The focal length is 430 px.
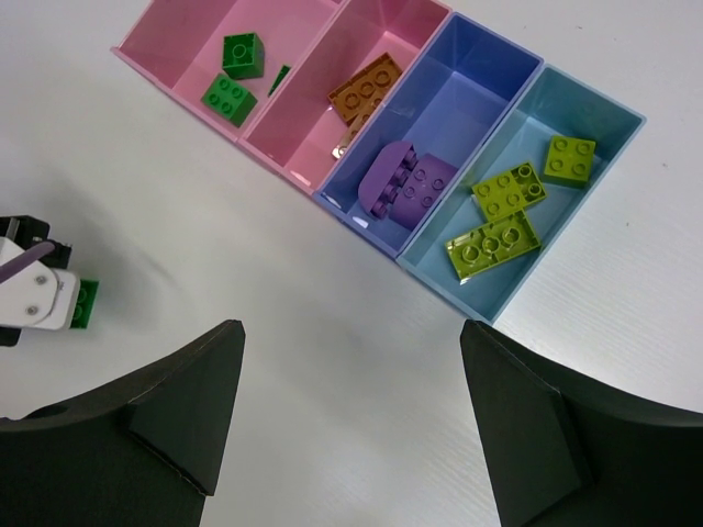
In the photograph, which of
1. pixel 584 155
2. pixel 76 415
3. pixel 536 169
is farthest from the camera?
pixel 536 169

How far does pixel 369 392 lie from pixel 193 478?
0.254m

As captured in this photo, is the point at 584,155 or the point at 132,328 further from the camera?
the point at 132,328

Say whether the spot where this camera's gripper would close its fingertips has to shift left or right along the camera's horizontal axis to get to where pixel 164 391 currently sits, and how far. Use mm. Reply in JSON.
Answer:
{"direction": "left", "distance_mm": 37}

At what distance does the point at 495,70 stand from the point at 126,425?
345 millimetres

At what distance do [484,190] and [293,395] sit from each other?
226mm

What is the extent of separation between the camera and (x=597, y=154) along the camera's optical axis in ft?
1.079

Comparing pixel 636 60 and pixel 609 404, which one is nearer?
pixel 609 404

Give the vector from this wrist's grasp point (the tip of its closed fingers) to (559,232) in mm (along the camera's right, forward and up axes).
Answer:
(129, 122, 45)

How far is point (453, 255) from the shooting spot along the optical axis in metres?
0.335

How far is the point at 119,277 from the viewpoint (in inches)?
16.03

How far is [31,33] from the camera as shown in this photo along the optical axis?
1.543ft

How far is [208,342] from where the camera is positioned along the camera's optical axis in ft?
0.394

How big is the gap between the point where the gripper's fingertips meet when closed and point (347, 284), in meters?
0.215

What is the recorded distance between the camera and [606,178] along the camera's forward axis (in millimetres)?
335

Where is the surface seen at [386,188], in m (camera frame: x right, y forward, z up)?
(0.021, 0.336, 0.062)

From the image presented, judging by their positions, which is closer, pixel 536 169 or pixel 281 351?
pixel 536 169

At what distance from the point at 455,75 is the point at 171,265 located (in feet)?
0.995

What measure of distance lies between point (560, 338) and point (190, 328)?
0.310 meters

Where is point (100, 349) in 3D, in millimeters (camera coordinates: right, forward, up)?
(-242, 400, -76)

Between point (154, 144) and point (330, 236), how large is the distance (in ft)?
0.671

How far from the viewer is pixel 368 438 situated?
0.343m

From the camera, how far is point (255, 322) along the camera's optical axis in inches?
14.74

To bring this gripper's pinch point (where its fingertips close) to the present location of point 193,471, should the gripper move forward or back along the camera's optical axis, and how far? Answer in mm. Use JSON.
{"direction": "back", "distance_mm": 46}

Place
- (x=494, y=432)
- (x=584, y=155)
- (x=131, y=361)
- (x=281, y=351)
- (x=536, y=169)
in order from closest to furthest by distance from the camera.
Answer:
(x=494, y=432) < (x=584, y=155) < (x=536, y=169) < (x=281, y=351) < (x=131, y=361)

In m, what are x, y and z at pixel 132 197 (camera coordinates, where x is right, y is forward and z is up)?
(-0.220, 0.416, 0.070)

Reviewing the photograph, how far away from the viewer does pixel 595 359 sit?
32.0cm
